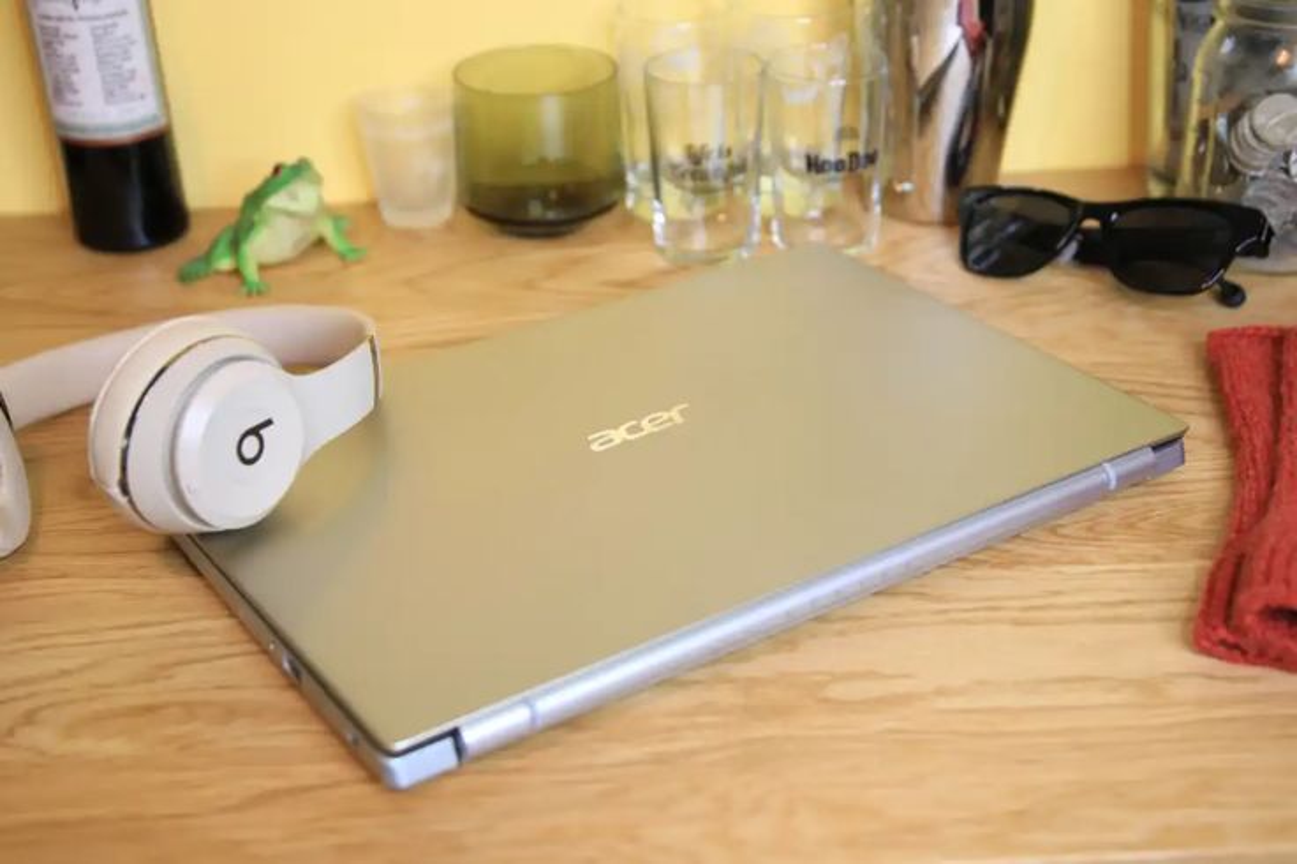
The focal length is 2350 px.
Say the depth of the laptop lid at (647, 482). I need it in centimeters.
82.8cm
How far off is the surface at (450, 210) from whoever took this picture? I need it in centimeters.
107.2cm
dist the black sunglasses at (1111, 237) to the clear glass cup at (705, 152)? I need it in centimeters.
17.8cm
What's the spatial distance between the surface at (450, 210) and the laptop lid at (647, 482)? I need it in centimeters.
28.6cm
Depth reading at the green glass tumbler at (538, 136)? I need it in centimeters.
104.2cm
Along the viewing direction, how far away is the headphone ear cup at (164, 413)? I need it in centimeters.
78.4cm
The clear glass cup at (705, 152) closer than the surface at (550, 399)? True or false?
false
